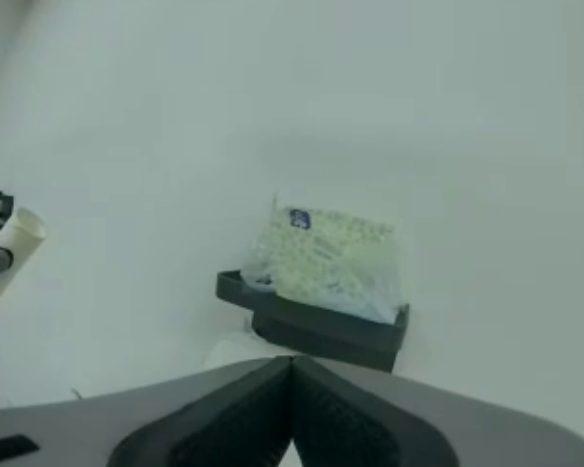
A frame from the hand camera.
### i need the depth for the holder at column 323, row 331
I need it in cm. Number only.
21.7

### Find which of the packet at column 339, row 258 and the spot at column 408, row 72 lies farther from the camera.
spot at column 408, row 72

### Does the spot at column 72, row 10 or the spot at column 183, row 306 sit farther from the camera?
spot at column 72, row 10

